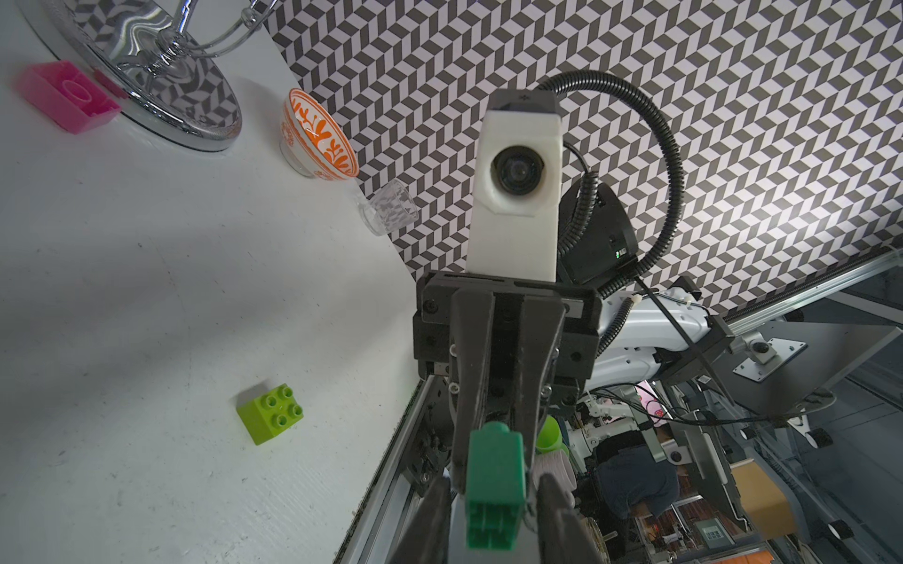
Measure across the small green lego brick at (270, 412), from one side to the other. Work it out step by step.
Real span ≈ 3.1 cm
Edge pixels: (261, 395), (281, 432)
Span in the image = √((281 − 261)² + (432 − 395)²) = 42 px
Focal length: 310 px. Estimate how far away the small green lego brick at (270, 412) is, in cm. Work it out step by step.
Distance from the camera = focal length × real span / span in the image = 310 × 3.1 / 42 = 22.9 cm
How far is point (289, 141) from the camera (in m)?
0.41
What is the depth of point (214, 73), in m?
0.34
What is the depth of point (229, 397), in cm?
24.2
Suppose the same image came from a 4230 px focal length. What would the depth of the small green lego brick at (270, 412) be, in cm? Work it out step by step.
Distance from the camera = focal length × real span / span in the image = 4230 × 3.1 / 42 = 312.2 cm
